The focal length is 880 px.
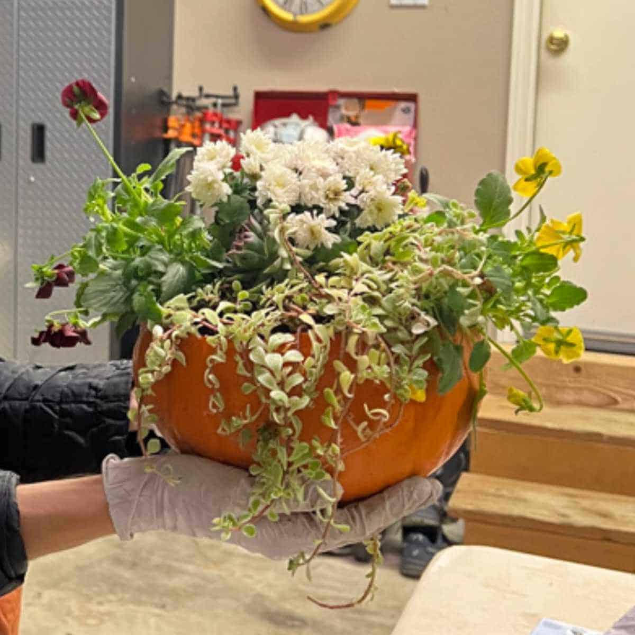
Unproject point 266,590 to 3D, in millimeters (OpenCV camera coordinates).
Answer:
(-147, 794, 2545)

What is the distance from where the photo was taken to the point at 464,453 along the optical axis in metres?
3.05

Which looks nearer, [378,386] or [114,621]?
[378,386]

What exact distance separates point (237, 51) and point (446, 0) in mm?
789

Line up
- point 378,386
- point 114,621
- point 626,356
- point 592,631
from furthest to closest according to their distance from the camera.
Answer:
point 626,356 > point 114,621 > point 592,631 > point 378,386

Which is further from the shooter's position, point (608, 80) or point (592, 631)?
point (608, 80)

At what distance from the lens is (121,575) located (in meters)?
2.62

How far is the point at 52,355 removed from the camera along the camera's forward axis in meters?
3.19

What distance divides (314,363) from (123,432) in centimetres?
65

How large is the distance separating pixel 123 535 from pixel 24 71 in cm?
260

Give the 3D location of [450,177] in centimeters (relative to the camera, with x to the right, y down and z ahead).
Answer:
(47, -50, 311)

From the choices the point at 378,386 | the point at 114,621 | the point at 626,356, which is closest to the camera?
the point at 378,386

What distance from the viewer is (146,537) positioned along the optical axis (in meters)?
2.93

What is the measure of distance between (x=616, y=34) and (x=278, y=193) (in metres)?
2.55

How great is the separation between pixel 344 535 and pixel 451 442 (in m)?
0.13

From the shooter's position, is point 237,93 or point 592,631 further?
point 237,93

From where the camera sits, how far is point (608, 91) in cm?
296

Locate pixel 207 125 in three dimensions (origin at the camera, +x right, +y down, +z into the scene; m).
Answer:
(-0.40, -0.70, 3.20)

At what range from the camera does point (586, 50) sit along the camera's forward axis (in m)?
2.97

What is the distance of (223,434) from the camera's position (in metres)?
0.76

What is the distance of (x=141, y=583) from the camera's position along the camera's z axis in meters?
2.58

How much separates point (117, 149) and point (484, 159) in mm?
1287

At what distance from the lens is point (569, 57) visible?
2994mm
